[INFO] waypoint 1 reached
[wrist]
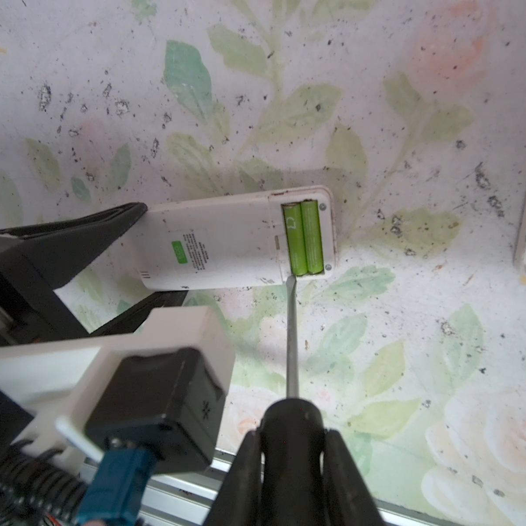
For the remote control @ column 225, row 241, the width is 6 cm.
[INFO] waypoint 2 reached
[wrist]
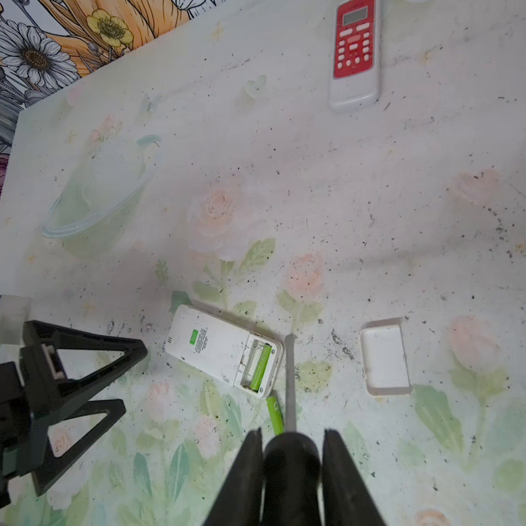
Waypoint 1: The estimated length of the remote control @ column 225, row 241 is 14 cm.
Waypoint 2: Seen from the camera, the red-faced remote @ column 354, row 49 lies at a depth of 32 cm.
